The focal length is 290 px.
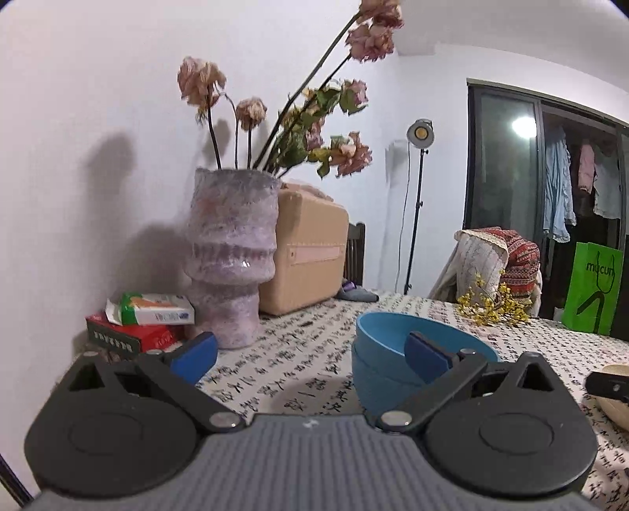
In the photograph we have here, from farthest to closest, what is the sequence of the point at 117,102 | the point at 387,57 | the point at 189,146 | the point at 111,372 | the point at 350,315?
the point at 387,57, the point at 350,315, the point at 189,146, the point at 117,102, the point at 111,372

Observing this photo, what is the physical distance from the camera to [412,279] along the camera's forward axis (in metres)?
2.140

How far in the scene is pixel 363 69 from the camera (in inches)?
52.70

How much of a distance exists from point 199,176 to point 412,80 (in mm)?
2519

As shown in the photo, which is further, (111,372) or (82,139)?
(82,139)

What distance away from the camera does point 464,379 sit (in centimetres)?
7.5

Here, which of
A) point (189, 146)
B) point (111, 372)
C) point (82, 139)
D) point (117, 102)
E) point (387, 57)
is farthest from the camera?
point (387, 57)

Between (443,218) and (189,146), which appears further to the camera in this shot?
(443,218)

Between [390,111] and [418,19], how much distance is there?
0.871m

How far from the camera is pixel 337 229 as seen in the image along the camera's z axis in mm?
716

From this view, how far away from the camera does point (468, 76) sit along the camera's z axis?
1.931 m

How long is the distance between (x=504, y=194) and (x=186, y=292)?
2442 mm

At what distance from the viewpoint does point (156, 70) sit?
36.1cm

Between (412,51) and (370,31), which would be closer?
(370,31)

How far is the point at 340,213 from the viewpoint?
2.353 ft

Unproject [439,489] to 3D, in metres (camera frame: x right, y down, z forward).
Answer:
(0.023, 0.041, 0.037)

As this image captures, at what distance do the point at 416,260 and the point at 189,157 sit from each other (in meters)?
1.941

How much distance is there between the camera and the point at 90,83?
265mm

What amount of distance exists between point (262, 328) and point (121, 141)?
1.282 feet

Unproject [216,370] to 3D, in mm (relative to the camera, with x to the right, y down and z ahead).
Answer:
(-119, 136, 333)

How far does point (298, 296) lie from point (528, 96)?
2.740 metres

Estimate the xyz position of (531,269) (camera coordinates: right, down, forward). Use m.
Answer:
(1.092, 0.039, 1.170)

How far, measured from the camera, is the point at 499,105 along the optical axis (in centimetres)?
192.8
